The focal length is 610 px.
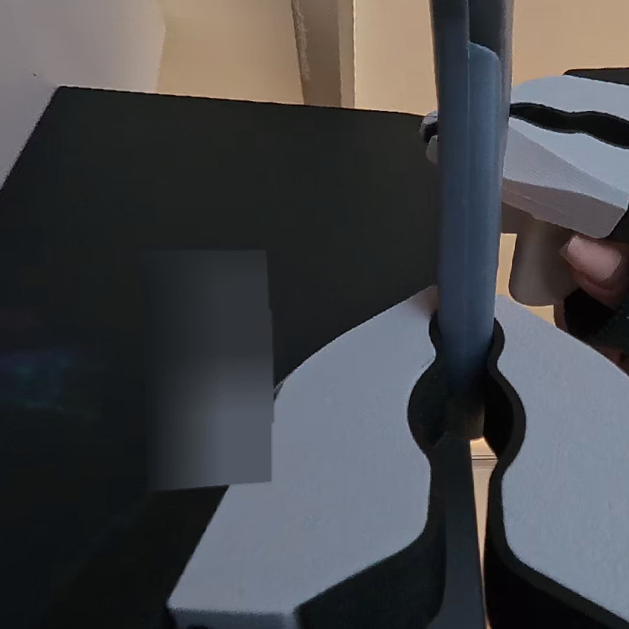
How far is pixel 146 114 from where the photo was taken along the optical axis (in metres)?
0.468

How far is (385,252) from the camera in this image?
0.380 metres

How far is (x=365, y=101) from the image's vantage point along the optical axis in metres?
0.789

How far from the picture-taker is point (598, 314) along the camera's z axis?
0.611 feet

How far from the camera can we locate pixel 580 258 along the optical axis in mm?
169
